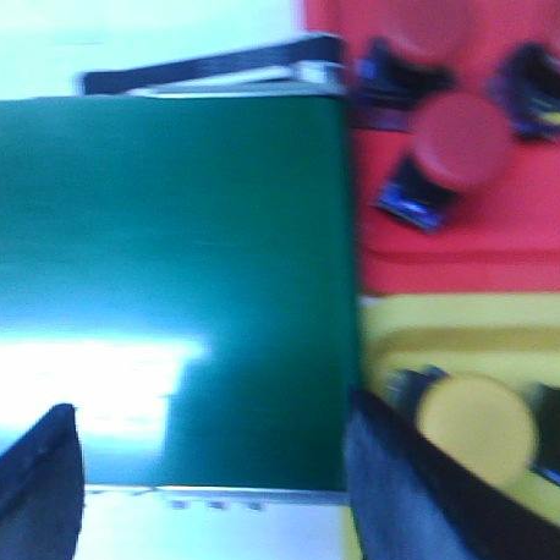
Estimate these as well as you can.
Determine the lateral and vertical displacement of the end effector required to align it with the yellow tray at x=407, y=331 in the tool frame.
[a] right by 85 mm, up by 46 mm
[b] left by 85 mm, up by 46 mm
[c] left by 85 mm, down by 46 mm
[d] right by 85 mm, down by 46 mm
[d] right by 85 mm, down by 46 mm
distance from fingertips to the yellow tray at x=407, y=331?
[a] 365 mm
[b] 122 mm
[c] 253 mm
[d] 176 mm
[d] 176 mm
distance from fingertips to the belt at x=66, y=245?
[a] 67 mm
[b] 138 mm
[b] 138 mm
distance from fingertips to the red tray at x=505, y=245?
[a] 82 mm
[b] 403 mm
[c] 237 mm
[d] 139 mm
[c] 237 mm
